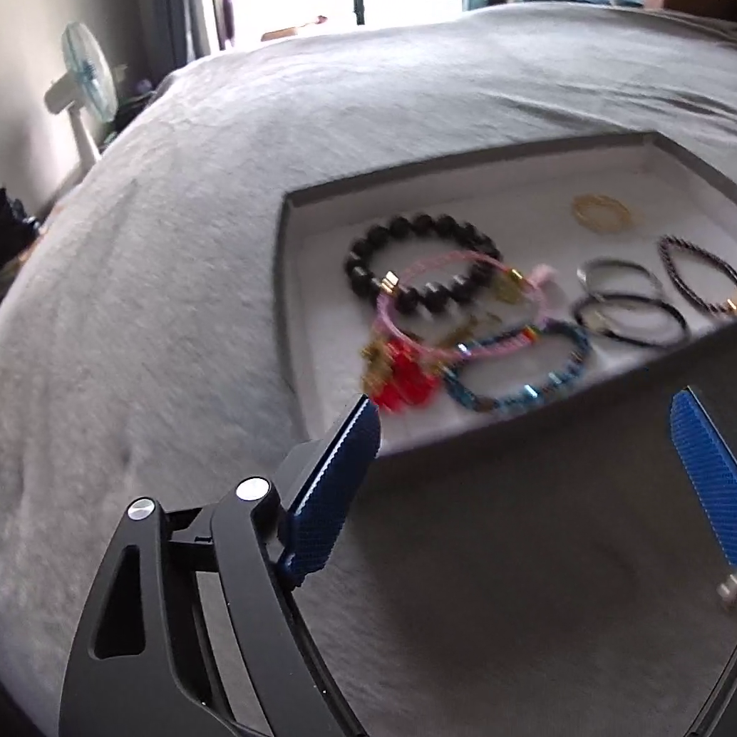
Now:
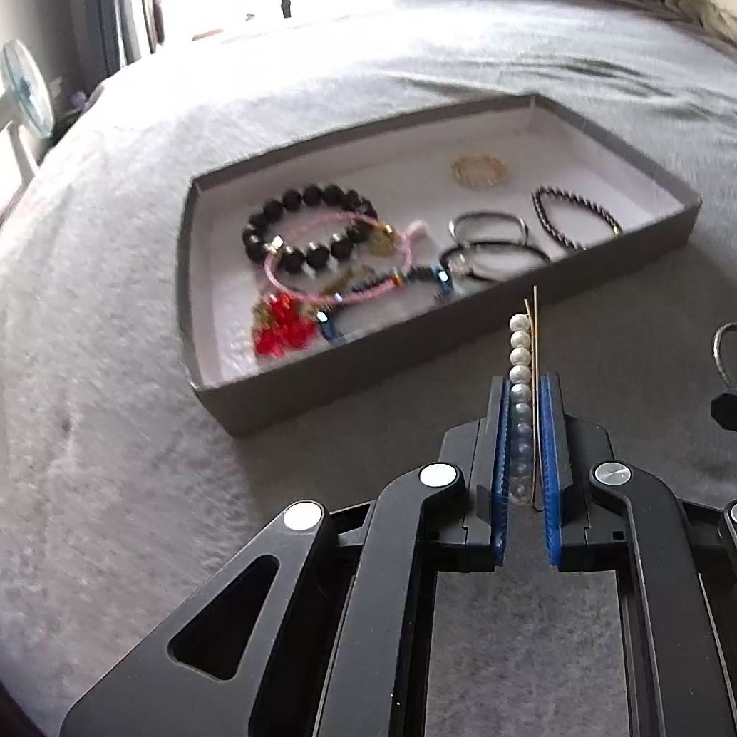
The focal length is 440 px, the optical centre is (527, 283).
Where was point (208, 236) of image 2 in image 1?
[299, 259]
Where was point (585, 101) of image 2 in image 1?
[693, 141]
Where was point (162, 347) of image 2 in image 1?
[247, 384]
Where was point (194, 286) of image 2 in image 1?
[291, 321]
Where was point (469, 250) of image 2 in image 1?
[602, 304]
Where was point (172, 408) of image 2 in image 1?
[262, 459]
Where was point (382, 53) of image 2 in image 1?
[476, 70]
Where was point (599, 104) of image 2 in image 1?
[707, 145]
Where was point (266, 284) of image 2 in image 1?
[380, 328]
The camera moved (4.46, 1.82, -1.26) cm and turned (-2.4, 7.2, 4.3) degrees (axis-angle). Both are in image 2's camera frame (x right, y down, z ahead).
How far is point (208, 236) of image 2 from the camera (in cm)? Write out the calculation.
In image 1: (299, 259)
Lens distortion: too large to triangulate
Estimated depth: about 23.5 cm
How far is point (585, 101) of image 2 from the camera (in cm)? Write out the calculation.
In image 1: (693, 141)
Lens distortion: too large to triangulate
Estimated depth: about 43.9 cm
